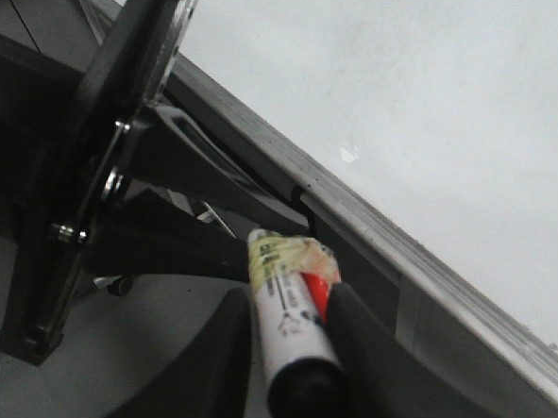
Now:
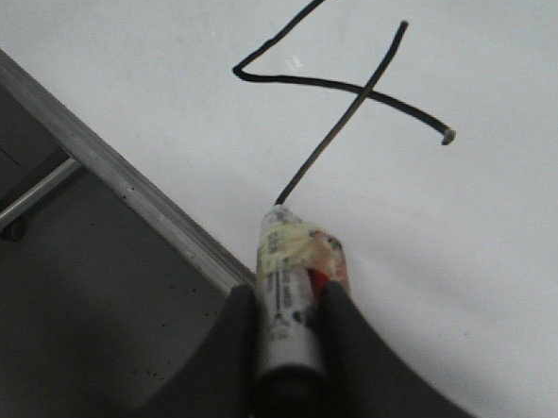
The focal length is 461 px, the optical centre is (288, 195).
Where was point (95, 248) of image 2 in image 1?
[189, 312]
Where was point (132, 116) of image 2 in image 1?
[325, 124]
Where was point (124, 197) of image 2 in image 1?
[308, 186]
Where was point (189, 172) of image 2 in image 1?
[370, 164]
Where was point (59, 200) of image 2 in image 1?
hidden
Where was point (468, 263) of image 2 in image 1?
out of view
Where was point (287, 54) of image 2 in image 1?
[472, 68]
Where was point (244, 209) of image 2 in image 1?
[418, 190]
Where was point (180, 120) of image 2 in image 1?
[368, 124]
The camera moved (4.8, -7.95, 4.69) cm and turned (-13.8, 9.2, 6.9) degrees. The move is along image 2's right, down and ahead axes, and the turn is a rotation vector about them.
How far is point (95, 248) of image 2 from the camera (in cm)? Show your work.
In image 1: (189, 312)
Lens distortion: small
Corrected for the turn = (189, 312) rotated by (13.8, -9.2, -6.9) degrees = (122, 217)
Parallax in y = 217 − 248 = -31 px
Pixels from centre = 217 − 195 = 22 px
Depth = (focal length × move down − pixels from centre × move ahead) ÷ parallax = (461 × (-7.95) − 22 × 4.69) ÷ (-31) = (-3664.95 − 103.18) ÷ (-31) = -3768.13 ÷ (-31) = 121.6 cm
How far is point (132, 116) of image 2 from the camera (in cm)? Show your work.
In image 1: (325, 124)
Lens distortion: small
Corrected for the turn = (325, 124) rotated by (13.8, -9.2, -6.9) degrees = (234, 4)
Parallax in y = 4 − 116 = -112 px
Pixels from centre = 4 − 195 = -191 px
Depth = (focal length × move down − pixels from centre × move ahead) ÷ parallax = (461 × (-7.95) − (-191) × 4.69) ÷ (-112) = (-3664.95 − (-895.79)) ÷ (-112) = -2769.16 ÷ (-112) = 24.7 cm
